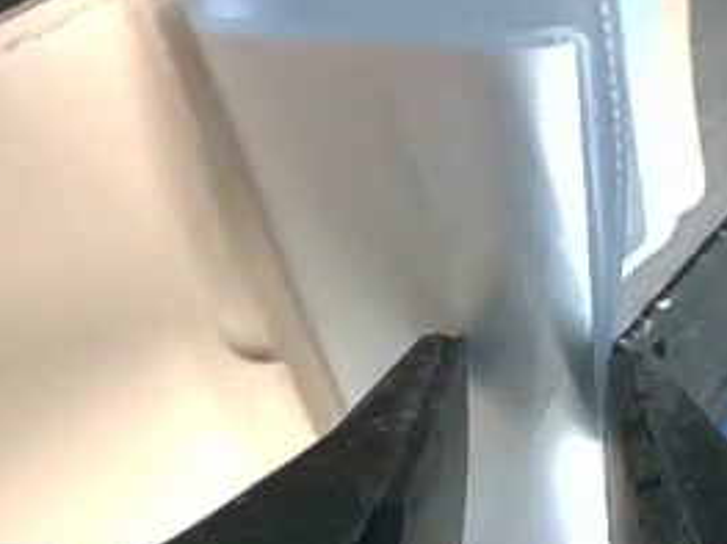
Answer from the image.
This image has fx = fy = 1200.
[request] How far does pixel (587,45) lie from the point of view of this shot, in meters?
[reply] 0.123 m
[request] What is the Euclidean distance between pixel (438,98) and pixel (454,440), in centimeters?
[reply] 3.6 cm
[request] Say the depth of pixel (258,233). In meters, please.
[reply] 0.175 m
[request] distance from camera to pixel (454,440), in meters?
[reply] 0.128 m
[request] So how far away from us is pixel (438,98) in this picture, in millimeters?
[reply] 126 mm
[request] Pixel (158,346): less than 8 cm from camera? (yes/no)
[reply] no
